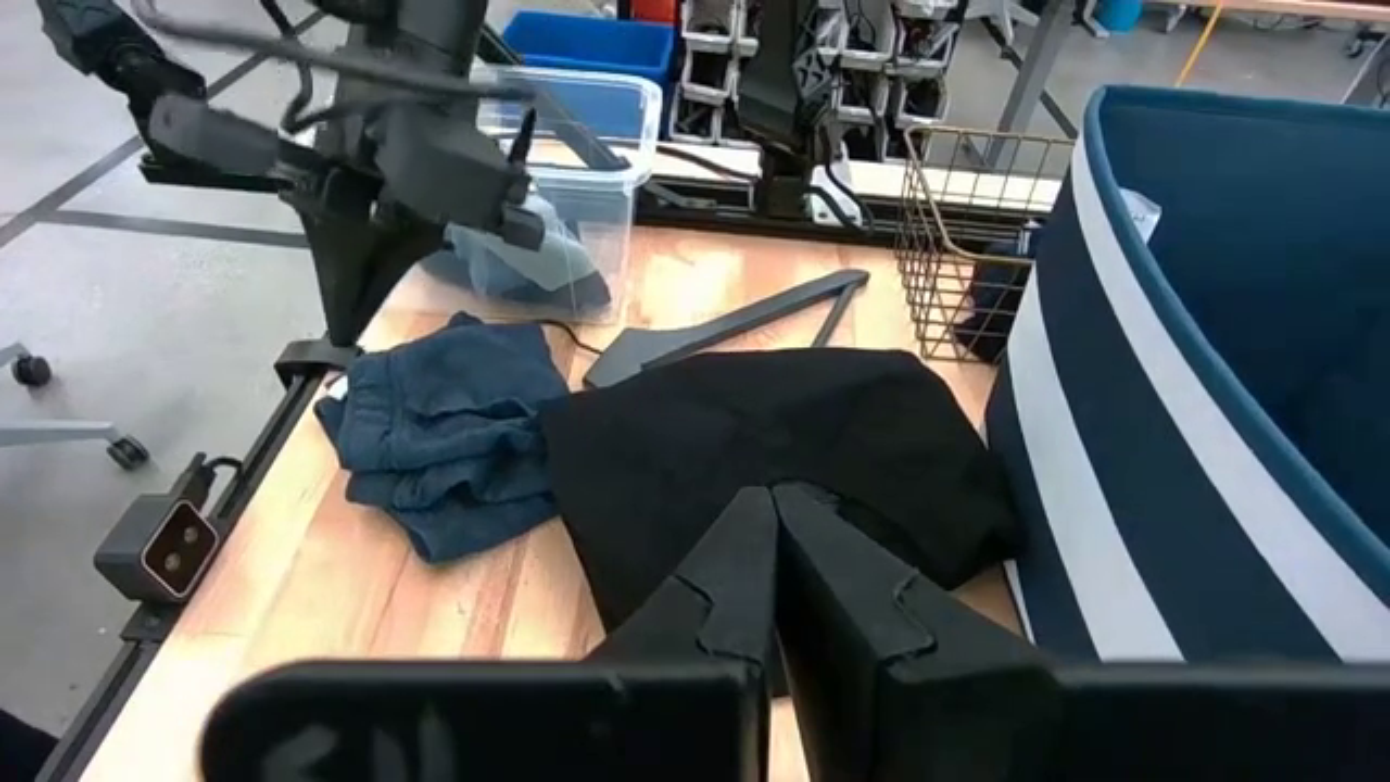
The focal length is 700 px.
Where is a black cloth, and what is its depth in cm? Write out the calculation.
Position in the image: (837, 420)
Edges: (559, 503), (986, 452)
Span in the image = √((986 − 559)² + (503 − 452)²) = 430 px
True span ≈ 26.9 cm
Distance = focal length × true span / span in the image = 700 × 26.9 / 430 = 43.8 cm
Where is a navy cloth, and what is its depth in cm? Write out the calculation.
Position in the image: (431, 426)
Edges: (347, 486), (566, 390)
Span in the image = √((566 − 347)² + (486 − 390)²) = 239 px
True span ≈ 15.4 cm
Distance = focal length × true span / span in the image = 700 × 15.4 / 239 = 45.1 cm
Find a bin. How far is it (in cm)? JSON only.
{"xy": [1189, 422], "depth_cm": 24.2}
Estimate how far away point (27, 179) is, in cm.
222.2
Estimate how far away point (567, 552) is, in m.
0.448
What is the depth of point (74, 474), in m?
1.443
